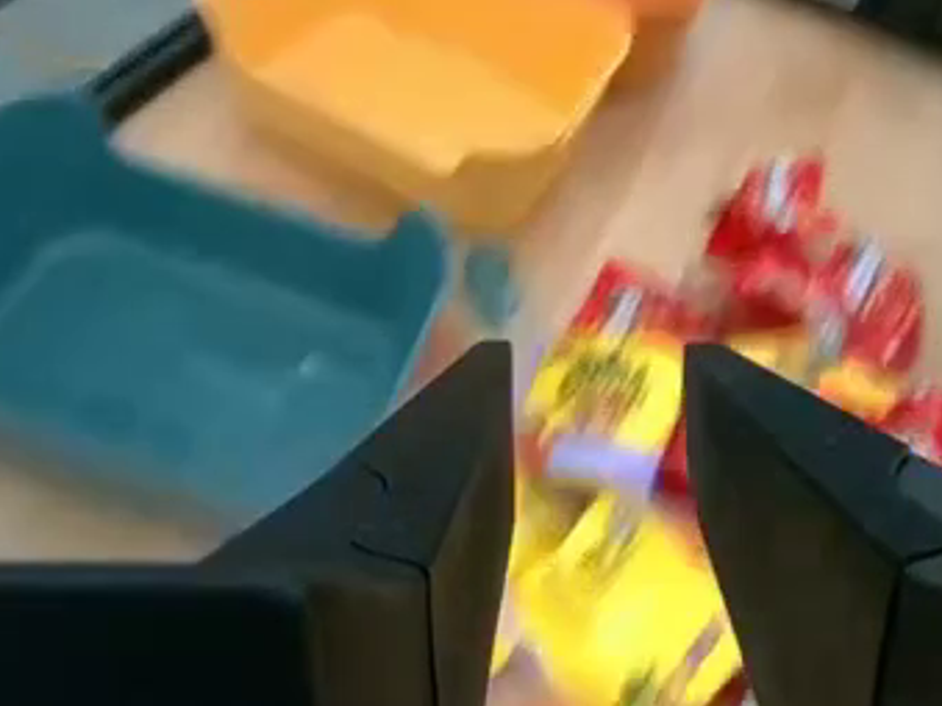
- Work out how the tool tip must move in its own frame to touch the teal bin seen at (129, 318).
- 18.3 cm to the left, 11.6 cm down, 26.3 cm forward
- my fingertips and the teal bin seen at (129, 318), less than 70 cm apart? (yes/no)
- yes
